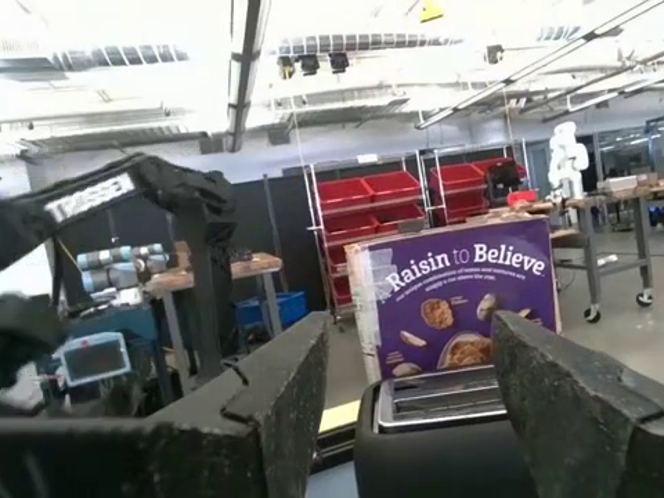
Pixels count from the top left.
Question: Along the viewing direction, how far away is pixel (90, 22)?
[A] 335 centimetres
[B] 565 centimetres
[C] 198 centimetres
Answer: A

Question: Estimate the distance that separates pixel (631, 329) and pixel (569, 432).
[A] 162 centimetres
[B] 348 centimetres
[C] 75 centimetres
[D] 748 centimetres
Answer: B

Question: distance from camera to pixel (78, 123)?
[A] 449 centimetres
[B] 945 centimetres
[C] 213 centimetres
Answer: A

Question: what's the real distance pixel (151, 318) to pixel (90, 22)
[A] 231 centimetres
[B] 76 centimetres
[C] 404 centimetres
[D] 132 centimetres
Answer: A

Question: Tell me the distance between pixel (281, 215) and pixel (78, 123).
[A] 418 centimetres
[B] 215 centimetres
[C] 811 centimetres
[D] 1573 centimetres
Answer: B

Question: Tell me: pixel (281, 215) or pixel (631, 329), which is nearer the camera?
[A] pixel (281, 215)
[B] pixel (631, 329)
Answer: B

